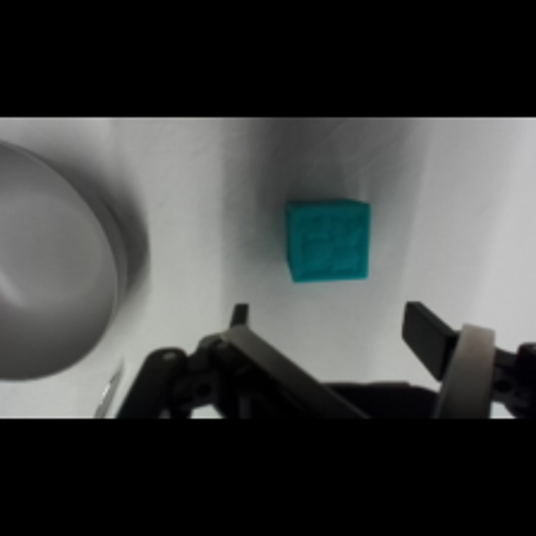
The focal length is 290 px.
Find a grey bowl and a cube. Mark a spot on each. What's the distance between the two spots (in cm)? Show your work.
Grey bowl: pixel (49, 264), depth ≈ 25.2 cm
Cube: pixel (326, 240), depth ≈ 20.2 cm
Offset in the image plane ≈ 23.3 cm
Depth offset = 25.2 - 20.2 = 5.0 cm
Distance = √(offset in the image plane² + depth offset²) = √(23.3² + 5.0²) = 23.8 cm
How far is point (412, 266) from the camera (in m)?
0.261
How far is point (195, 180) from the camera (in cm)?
23.7
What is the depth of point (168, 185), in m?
0.237
